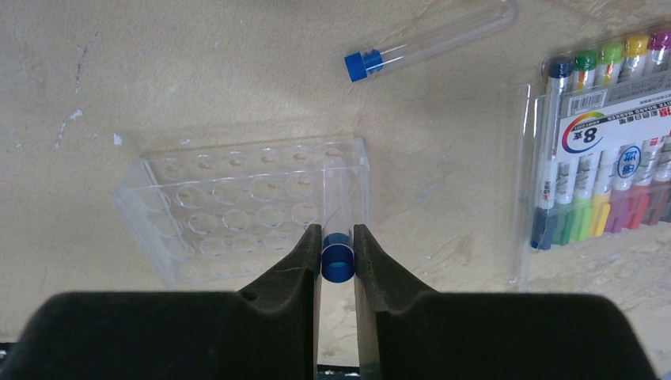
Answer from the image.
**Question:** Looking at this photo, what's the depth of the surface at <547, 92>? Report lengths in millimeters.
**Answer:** about 186 millimeters

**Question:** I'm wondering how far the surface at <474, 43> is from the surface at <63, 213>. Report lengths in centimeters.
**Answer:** about 26.6 centimeters

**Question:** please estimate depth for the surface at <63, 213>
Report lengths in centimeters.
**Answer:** about 21.9 centimeters

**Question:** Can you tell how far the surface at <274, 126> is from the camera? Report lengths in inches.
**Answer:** about 7.6 inches

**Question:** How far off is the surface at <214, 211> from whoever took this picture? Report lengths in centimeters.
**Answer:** about 22.6 centimeters

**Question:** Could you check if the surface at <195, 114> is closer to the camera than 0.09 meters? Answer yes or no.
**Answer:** no

